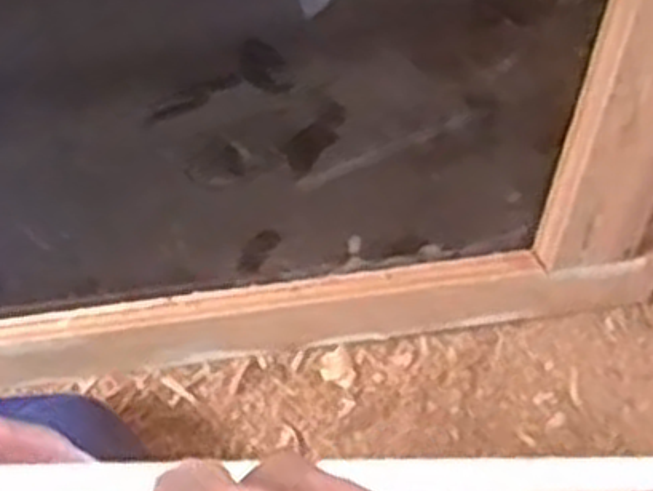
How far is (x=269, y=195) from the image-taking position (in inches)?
28.07

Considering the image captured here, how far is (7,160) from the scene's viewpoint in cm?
63.6

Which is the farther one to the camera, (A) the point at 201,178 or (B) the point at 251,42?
(A) the point at 201,178

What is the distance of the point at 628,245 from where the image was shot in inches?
32.00

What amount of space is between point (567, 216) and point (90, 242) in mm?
315

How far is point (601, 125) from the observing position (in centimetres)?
70.6

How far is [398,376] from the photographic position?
86.2cm

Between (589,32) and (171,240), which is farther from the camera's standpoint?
(171,240)

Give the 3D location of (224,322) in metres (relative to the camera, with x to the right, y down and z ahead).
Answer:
(-0.071, 0.053, 0.791)

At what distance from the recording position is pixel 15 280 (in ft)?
2.376

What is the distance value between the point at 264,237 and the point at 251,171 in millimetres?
65

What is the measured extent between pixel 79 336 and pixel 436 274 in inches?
9.86

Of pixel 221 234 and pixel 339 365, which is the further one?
pixel 339 365

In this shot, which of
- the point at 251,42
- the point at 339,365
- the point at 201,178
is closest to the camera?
the point at 251,42

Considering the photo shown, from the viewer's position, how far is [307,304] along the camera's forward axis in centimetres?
79.9

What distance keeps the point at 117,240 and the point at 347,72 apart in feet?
0.610

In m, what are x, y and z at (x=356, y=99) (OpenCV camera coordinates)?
(0.017, -0.084, 0.662)

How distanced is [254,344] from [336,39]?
0.271 metres

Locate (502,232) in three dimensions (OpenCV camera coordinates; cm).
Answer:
(11.7, -0.9, 79.1)

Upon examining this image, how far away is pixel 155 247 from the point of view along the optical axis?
733 millimetres

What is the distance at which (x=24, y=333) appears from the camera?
0.761m

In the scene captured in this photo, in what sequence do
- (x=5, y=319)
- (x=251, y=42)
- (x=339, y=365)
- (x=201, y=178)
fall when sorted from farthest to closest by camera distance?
(x=339, y=365)
(x=5, y=319)
(x=201, y=178)
(x=251, y=42)

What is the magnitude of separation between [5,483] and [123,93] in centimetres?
30.2
